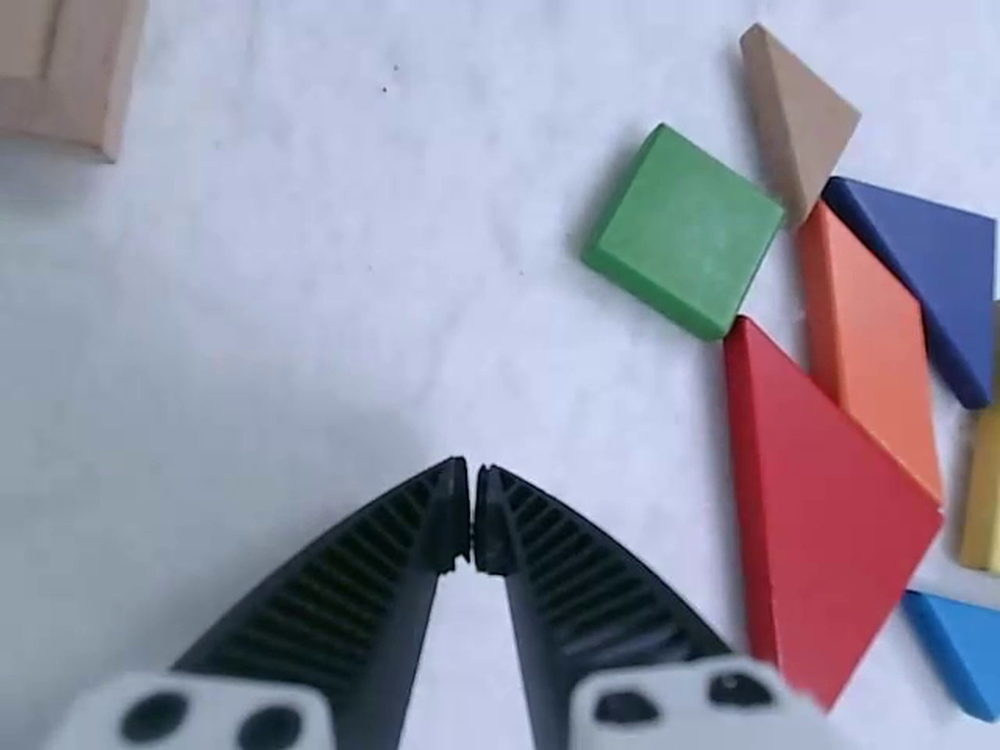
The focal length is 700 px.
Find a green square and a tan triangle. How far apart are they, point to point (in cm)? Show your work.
Green square: at (685, 230), depth ≈ 14.8 cm
Tan triangle: at (792, 113), depth ≈ 16.2 cm
Gap in the image plane ≈ 4.1 cm
Depth gap = 16.2 − 14.8 = 1.4 cm
Straight-line distance = √(gap in the image plane² + depth gap²) = √(4.1² + 1.4²) = 4.3 cm
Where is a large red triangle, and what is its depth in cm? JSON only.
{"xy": [821, 500], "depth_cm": 15.3}
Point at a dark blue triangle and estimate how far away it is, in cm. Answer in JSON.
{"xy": [925, 257], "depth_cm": 17.1}
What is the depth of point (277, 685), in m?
0.077
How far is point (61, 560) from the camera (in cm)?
12.2
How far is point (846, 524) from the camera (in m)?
0.153
